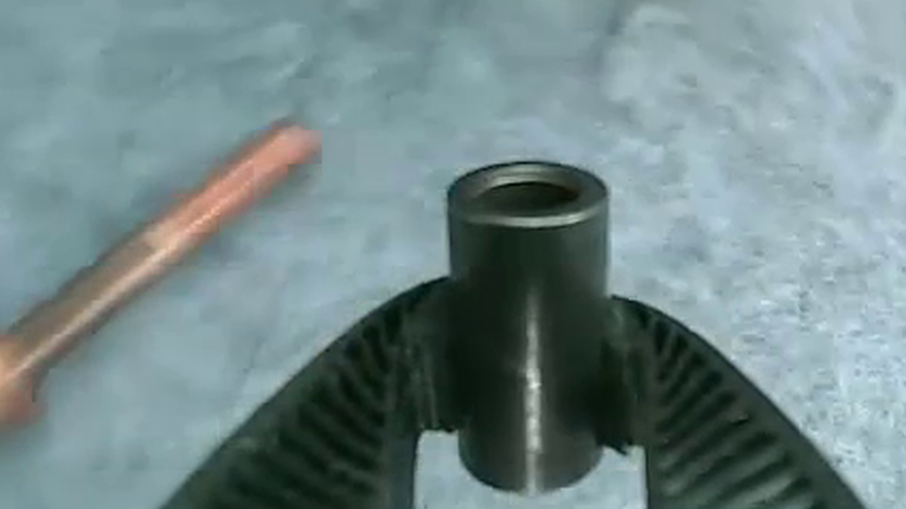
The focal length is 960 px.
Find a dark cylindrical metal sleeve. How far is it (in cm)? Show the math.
Pixel: (529, 312)
Edges: (529, 162), (529, 493)
Size in pixels = 493 - 162 = 331 px
Actual size ≈ 3.9 cm
Depth = focal length × actual size / size in pixels = 960 × 3.9 / 331 = 11.3 cm
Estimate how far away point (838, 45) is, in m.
0.19
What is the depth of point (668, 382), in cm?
10.7
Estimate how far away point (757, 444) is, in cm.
9.5
